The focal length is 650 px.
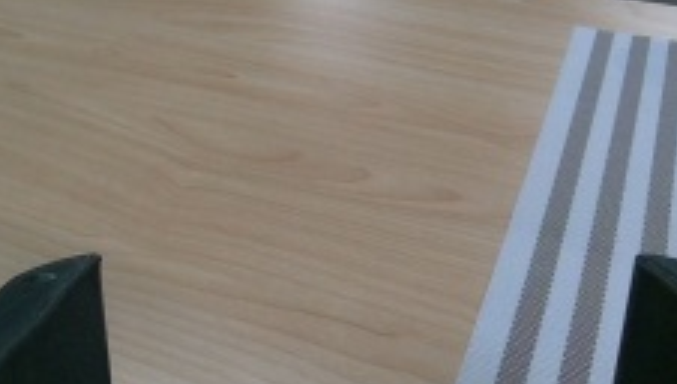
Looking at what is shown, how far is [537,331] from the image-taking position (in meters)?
0.275

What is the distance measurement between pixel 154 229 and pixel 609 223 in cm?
22.5

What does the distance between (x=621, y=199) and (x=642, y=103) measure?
8.9 cm

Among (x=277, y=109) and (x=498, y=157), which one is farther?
(x=277, y=109)

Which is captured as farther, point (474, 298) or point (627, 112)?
point (627, 112)

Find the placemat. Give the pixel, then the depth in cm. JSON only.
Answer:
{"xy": [606, 190], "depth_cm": 33.9}

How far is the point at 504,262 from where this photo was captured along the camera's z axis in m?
0.304

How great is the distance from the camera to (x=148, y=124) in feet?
1.289

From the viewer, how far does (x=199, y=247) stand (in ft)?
1.038

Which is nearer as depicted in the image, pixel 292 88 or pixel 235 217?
pixel 235 217

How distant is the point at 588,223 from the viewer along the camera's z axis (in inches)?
12.64

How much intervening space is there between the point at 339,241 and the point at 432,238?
45 mm

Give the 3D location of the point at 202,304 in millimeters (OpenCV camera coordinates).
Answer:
(-62, 51, 290)

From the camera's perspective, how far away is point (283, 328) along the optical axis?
0.279m

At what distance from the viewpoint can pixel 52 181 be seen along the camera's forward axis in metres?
0.356

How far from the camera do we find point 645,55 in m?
0.433

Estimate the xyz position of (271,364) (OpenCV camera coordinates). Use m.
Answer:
(-0.028, 0.072, 0.266)

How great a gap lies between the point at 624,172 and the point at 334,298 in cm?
17.2
